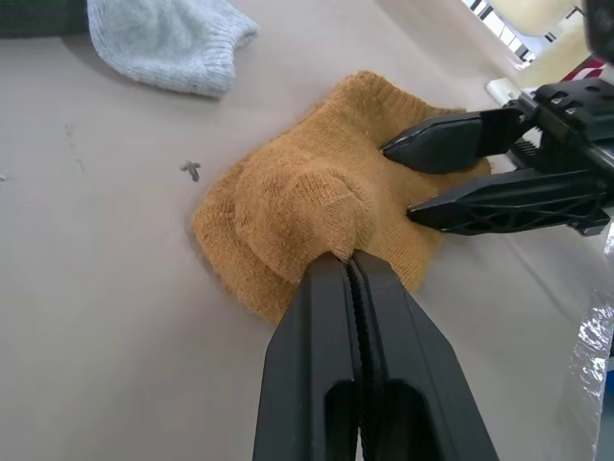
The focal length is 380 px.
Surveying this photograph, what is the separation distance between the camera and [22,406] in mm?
76

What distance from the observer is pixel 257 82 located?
7.18 inches

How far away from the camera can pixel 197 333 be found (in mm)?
101

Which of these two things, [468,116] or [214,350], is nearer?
[214,350]

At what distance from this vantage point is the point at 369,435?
6.4 cm

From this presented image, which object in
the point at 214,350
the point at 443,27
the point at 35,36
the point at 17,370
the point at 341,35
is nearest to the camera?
the point at 17,370

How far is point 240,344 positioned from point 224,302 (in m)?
0.013

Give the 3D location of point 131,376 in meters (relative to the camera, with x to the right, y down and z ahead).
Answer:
(-0.041, 0.034, 0.089)

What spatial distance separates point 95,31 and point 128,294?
9.3cm

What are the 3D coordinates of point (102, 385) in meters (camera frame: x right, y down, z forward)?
(-0.046, 0.035, 0.085)

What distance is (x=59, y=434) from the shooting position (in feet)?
0.251

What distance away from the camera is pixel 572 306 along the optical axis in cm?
21.1

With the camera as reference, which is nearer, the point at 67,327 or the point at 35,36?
the point at 67,327

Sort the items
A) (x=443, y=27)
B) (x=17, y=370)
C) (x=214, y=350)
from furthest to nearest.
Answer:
(x=443, y=27)
(x=214, y=350)
(x=17, y=370)

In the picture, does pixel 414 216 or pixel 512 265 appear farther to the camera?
pixel 512 265

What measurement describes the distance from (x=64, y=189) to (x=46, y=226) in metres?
0.013

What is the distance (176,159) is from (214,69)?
48 mm

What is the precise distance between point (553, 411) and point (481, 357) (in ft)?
0.132

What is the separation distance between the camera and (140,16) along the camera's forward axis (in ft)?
0.462

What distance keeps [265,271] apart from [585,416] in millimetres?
157

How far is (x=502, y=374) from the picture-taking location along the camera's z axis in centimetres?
15.1

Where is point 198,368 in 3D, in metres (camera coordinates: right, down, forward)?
(-0.028, 0.035, 0.097)

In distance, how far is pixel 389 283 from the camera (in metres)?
0.077
